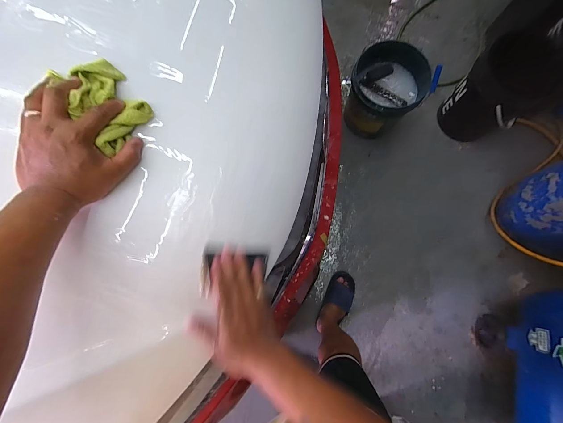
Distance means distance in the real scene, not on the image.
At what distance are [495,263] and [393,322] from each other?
0.581 m

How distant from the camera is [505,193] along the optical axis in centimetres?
130.6

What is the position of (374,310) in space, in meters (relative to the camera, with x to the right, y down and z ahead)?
(0.430, 0.453, 1.196)

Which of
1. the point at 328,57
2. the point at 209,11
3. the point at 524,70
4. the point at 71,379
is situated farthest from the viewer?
the point at 524,70

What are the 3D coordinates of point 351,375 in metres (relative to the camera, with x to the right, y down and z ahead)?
(0.176, 0.409, 0.650)

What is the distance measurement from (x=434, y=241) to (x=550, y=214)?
42.3 cm

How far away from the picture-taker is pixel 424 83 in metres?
1.152

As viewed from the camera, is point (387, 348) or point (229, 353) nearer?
point (229, 353)

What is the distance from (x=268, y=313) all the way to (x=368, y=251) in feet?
3.118

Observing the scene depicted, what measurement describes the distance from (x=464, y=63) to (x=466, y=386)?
1681mm

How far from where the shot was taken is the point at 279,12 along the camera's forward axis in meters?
0.505

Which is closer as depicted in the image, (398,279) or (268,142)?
(268,142)

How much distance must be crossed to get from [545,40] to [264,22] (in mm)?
1454

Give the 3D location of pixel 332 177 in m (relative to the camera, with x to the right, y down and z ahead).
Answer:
(0.158, -0.104, 0.805)

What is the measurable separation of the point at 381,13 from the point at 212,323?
6.400 feet

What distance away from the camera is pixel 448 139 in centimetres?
139.9

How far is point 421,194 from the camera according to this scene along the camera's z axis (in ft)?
4.464

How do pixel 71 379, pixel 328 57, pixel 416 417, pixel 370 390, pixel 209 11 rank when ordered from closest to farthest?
pixel 71 379
pixel 209 11
pixel 370 390
pixel 328 57
pixel 416 417

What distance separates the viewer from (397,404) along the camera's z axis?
113.7cm

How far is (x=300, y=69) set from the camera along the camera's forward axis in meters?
0.522

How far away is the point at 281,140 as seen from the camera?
49.1cm

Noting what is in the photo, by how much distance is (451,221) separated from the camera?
4.300 ft
